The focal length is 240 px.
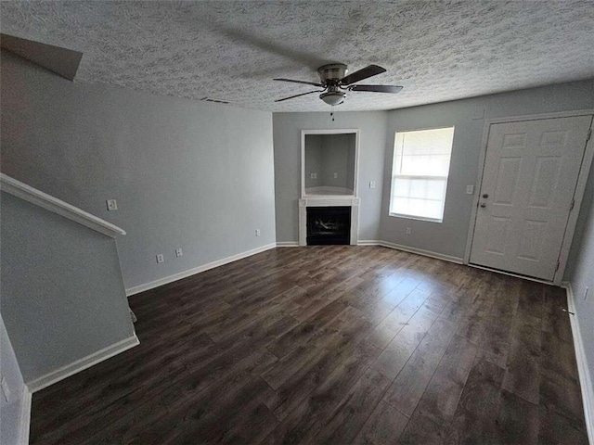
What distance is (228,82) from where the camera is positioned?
2.49 meters

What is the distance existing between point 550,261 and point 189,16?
445 centimetres

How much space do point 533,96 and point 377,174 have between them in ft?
7.01

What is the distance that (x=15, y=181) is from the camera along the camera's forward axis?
142cm

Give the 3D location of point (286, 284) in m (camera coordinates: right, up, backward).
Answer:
(-0.14, -0.81, -3.15)

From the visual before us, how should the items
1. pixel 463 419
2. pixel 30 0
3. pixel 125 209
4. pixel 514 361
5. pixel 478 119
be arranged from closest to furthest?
pixel 30 0 < pixel 463 419 < pixel 514 361 < pixel 125 209 < pixel 478 119

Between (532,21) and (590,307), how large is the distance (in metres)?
2.18

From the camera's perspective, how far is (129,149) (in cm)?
274

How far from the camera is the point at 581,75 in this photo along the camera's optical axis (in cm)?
244

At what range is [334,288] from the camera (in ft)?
9.88

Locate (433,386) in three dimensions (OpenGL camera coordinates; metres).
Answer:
(0.96, -1.15, -1.68)

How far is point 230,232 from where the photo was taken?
12.7 feet

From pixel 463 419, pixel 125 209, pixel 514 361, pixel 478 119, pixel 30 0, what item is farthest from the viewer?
pixel 478 119

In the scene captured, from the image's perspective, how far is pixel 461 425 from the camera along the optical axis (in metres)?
1.43

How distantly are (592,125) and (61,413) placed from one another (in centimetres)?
535

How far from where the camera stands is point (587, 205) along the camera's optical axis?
8.90ft

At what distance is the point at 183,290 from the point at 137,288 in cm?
54

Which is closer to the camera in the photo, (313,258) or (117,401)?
(117,401)

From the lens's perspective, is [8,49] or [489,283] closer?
[8,49]

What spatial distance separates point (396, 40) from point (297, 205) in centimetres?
303

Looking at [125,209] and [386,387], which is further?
[125,209]

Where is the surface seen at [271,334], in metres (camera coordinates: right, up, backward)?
(-0.24, -1.04, -2.22)

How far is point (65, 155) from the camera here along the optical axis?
92.9 inches
